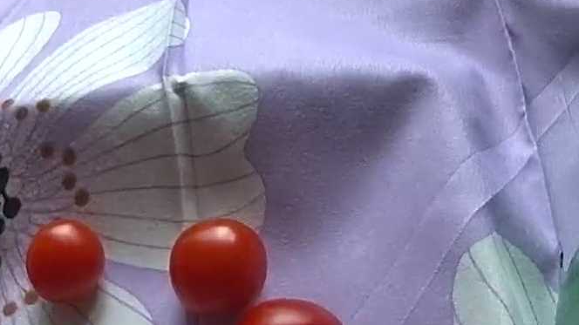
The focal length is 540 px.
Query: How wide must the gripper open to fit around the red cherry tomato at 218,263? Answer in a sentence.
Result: The breadth of the red cherry tomato at 218,263 is about 0.03 meters.
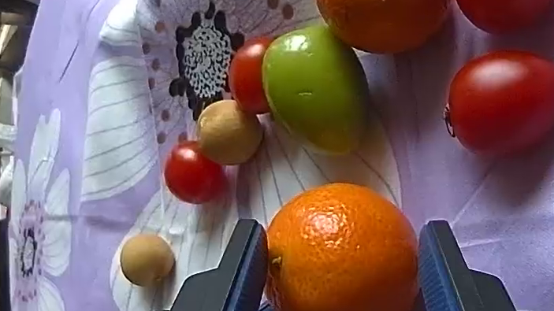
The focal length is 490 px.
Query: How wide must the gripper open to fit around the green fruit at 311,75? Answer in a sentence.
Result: The breadth of the green fruit at 311,75 is about 0.03 meters.
